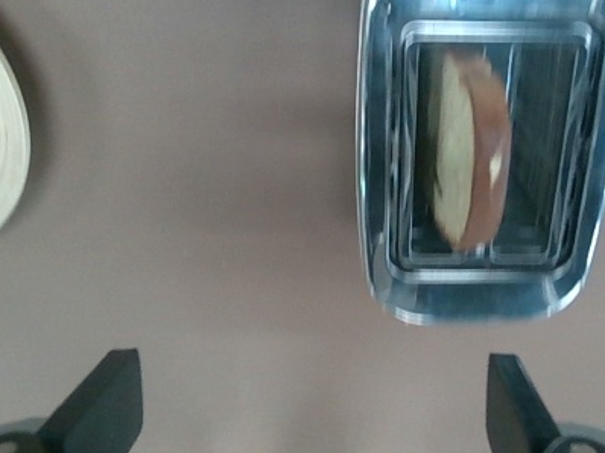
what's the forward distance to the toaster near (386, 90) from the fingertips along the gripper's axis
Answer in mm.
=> 180mm
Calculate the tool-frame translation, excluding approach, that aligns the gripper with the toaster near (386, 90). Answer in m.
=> 0.028m right, then 0.075m up
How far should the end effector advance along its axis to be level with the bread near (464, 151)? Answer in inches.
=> 5.9in
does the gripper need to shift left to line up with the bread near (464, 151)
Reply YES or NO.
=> NO
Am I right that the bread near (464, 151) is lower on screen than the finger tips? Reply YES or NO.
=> NO
